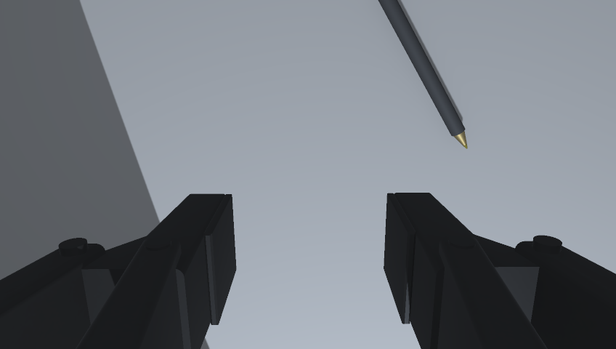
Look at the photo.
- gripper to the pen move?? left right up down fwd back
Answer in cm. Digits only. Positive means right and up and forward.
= +5.6, +3.7, +11.2
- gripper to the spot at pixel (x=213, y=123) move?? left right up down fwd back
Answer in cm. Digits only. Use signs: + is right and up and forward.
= -4.9, +0.9, +11.4
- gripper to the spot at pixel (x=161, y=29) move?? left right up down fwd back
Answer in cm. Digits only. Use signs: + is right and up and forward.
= -7.1, +5.5, +11.3
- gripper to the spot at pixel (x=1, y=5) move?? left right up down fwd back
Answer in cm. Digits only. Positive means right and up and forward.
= -14.2, +6.6, +10.9
